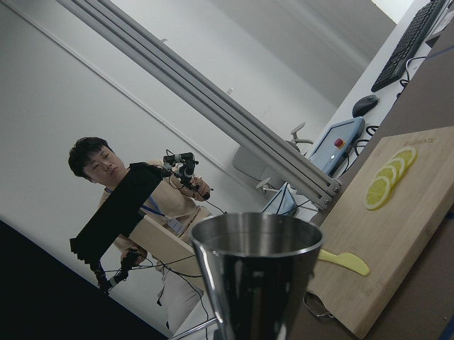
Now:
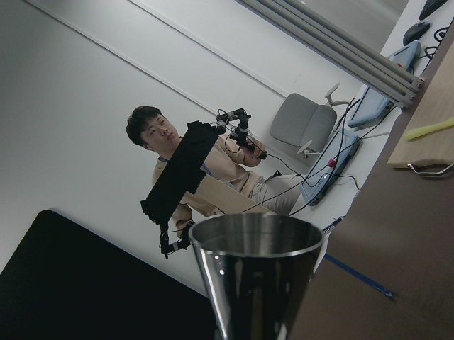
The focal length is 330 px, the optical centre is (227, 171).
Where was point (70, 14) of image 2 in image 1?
[41, 15]
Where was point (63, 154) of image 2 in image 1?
[14, 159]
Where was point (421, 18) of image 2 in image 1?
[373, 90]
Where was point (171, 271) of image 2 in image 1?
[114, 292]
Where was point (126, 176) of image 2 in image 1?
[79, 190]
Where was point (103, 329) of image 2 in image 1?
out of view
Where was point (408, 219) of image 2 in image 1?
out of view
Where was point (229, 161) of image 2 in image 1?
[178, 194]
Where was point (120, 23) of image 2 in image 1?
[92, 31]
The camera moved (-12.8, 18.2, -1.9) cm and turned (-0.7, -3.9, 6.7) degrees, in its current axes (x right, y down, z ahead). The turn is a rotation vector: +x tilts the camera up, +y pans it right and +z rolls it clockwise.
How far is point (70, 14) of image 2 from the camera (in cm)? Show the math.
In image 1: (41, 15)
Lens distortion: small
With the camera's turn undone = (41, 15) rotated by (0.7, 3.9, -6.7) degrees = (52, 37)
Shift in y = 37 - 14 = 23 px
Pixels from centre = 37 - 171 = -134 px
Depth = (focal length * move down - pixels from centre * move ahead) / shift = (330 * 18.2 - (-134) * (-1.9)) / 23 = (6006 - 254.6) / 23 = 5751.4 / 23 = 250.1 cm
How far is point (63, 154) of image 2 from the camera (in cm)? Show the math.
In image 1: (14, 159)
Lens distortion: small
With the camera's turn undone = (14, 159) rotated by (0.7, 3.9, -6.7) degrees = (44, 178)
Shift in y = 178 - 154 = 24 px
Pixels from centre = 178 - 171 = 7 px
Depth = (focal length * move down - pixels from centre * move ahead) / shift = (330 * 18.2 - 7 * (-1.9)) / 24 = (6006 - (-13.3)) / 24 = 6019.3 / 24 = 250.8 cm
